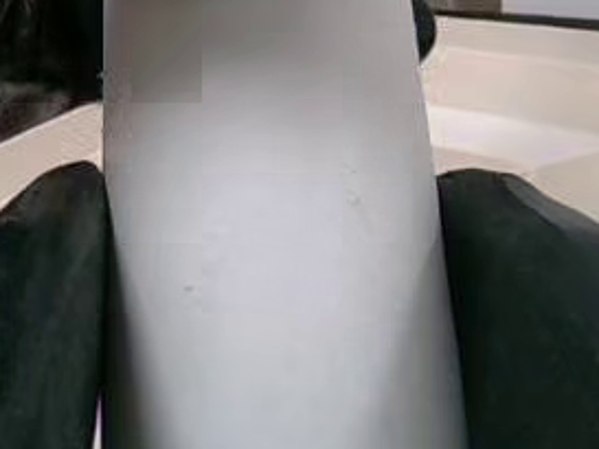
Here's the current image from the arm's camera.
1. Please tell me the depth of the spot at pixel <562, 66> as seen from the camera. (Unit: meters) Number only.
0.427
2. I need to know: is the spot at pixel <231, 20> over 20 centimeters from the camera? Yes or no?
No
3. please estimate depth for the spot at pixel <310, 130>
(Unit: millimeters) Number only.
80
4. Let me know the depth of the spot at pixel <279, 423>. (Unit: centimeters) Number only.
7.7
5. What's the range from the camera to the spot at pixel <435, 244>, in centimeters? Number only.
8.4
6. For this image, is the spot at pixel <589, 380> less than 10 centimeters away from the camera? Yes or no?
Yes
